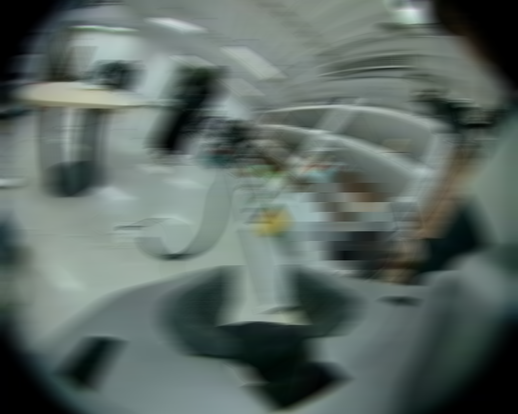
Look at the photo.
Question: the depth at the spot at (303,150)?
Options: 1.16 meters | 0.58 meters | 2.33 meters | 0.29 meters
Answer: 2.33 meters

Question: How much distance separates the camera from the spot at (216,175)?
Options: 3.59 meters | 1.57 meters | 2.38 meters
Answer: 2.38 meters

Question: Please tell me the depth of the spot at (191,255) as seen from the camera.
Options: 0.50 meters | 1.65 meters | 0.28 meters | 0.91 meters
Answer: 0.91 meters

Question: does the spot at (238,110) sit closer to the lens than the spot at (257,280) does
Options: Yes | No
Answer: No

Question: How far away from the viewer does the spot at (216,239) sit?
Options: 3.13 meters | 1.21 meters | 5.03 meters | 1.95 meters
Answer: 1.21 meters

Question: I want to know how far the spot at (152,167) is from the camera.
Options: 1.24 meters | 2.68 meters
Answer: 1.24 meters

